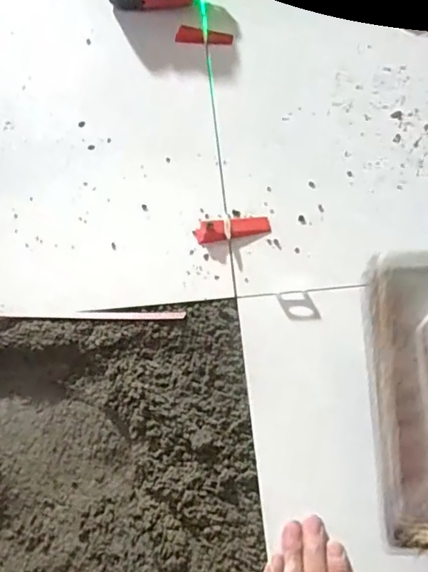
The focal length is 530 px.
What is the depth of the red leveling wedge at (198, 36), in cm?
80.6
